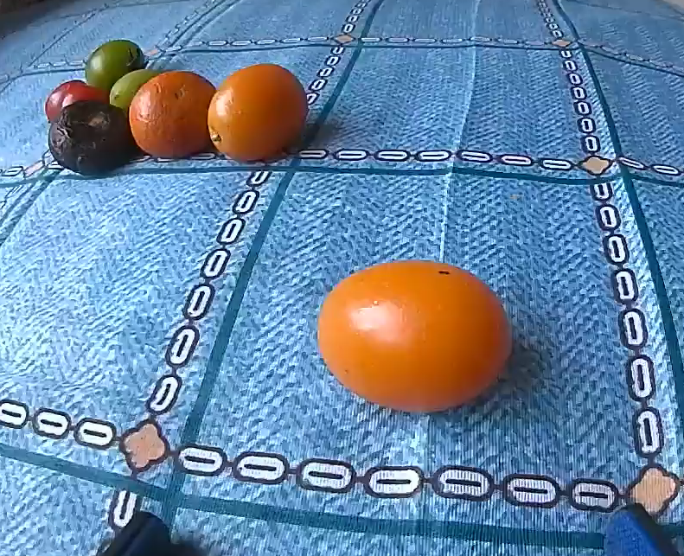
Tell me the distance from the camera to point (581, 519). Measure in m.
Answer:
0.099m.
Tell me how far into the scene point (370, 478) sits, measured from the camera. Measure in m.
Answer:
0.113m.
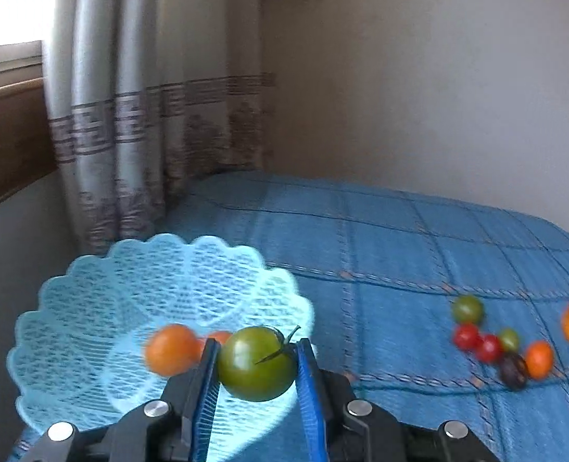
Tell me the distance from the camera to point (258, 106). Measure in m.
Answer:
0.771m.
Tell me how far into the scene point (224, 212) sits, measured from the camera. Measure in m.
Answer:
0.433m.
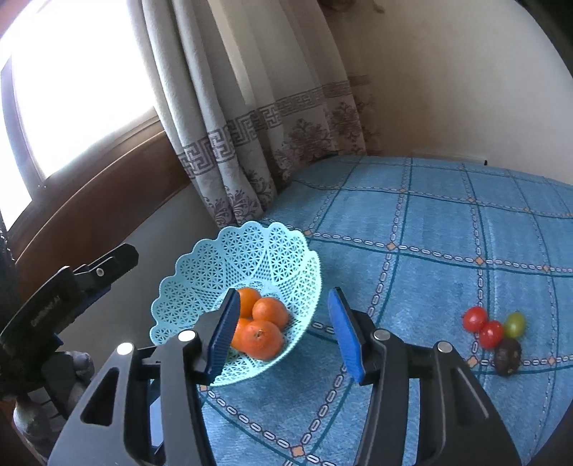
Tell me the distance from the camera to point (326, 139). Measure in m.
Answer:
0.558m.
Tell me how far into the scene point (386, 171) sits, measured from the camera. Measure in m.
Answer:
0.400m.
